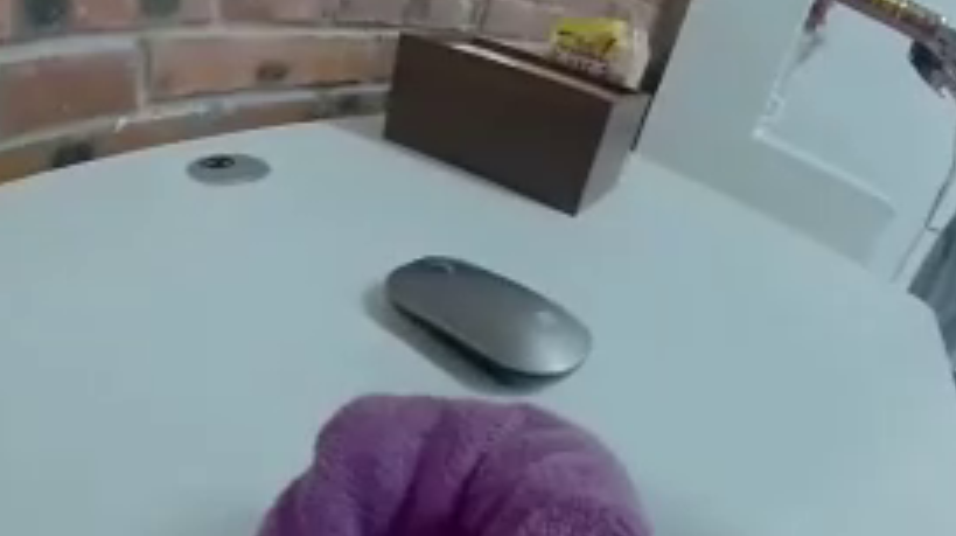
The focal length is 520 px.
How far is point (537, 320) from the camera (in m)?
0.24
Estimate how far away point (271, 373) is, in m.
0.20
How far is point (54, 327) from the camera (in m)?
0.18
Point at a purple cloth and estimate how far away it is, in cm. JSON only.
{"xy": [492, 509], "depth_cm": 9.5}
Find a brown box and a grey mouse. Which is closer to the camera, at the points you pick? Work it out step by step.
Brown box: at (548, 131), depth ≈ 39.7 cm
Grey mouse: at (492, 317), depth ≈ 24.0 cm
Comparison: 24.0 < 39.7
Answer: grey mouse
